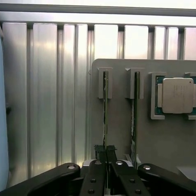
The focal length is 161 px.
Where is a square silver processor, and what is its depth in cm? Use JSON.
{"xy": [177, 95], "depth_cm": 19.3}
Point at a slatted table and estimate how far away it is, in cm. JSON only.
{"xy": [49, 102], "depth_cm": 21.4}
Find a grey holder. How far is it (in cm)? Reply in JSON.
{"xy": [164, 138], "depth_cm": 21.0}
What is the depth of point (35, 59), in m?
0.211
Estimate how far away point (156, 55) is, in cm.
21.2
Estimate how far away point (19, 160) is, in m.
0.217
